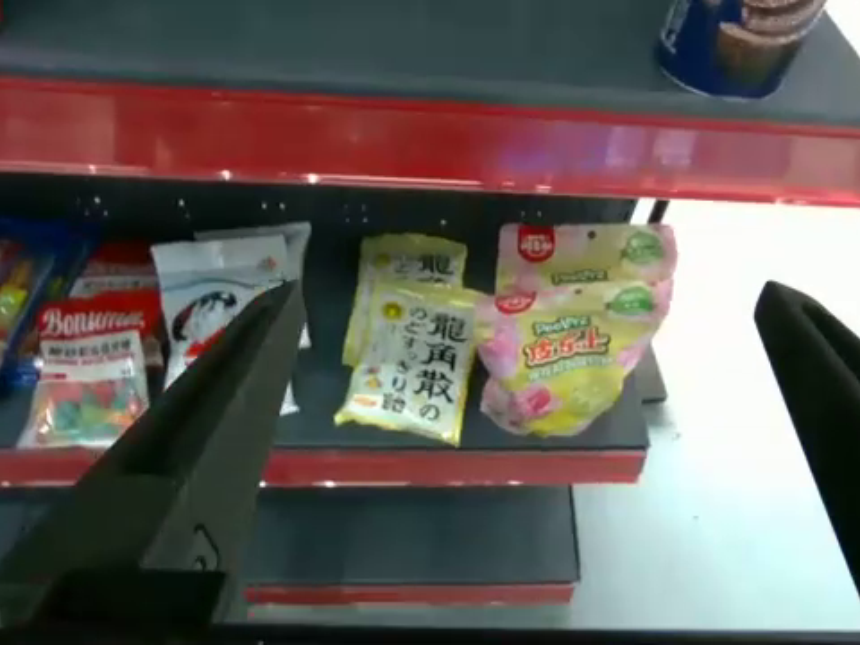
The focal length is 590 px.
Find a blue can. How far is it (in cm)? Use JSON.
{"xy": [728, 38], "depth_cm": 26.1}
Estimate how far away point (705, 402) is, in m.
1.309
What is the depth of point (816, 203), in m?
0.302
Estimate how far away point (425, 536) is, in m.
0.969
